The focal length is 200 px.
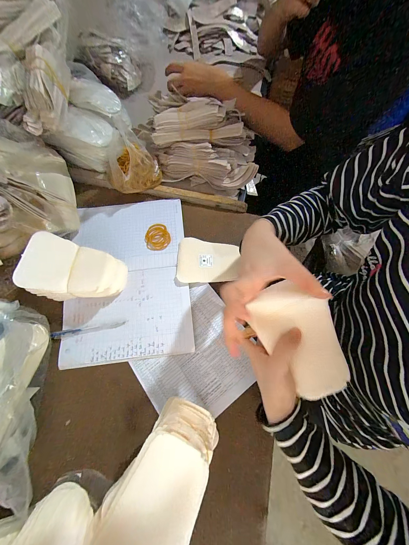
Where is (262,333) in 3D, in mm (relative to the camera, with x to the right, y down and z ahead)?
(80, 84, 276)

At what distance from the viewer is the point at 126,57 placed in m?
0.56

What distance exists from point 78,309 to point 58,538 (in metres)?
0.29

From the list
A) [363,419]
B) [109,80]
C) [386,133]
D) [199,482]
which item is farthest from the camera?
[386,133]

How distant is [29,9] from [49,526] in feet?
2.53

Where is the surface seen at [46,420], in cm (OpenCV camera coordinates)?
(-25.5, 23.9, 32.3)

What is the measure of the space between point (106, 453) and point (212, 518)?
18.2cm

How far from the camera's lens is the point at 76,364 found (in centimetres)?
36.5

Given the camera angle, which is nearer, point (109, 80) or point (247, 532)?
point (247, 532)

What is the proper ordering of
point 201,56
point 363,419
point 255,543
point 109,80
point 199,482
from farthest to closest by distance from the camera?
point 201,56, point 109,80, point 363,419, point 255,543, point 199,482

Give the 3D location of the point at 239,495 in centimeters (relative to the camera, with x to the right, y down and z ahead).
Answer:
(5.2, 33.7, 30.2)

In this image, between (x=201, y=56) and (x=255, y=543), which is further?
(x=201, y=56)

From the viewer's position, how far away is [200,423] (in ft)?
1.01

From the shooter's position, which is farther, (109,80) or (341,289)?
(109,80)

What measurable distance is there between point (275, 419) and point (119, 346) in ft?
0.92

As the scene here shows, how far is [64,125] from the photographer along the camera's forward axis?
1.342ft

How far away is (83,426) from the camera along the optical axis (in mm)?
334

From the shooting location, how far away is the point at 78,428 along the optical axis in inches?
13.03

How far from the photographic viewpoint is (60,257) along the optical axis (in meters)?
0.36

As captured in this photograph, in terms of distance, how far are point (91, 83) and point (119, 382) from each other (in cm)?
63.4

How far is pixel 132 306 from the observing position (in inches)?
15.55

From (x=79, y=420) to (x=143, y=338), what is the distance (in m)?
0.16

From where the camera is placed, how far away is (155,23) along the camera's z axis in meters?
0.58
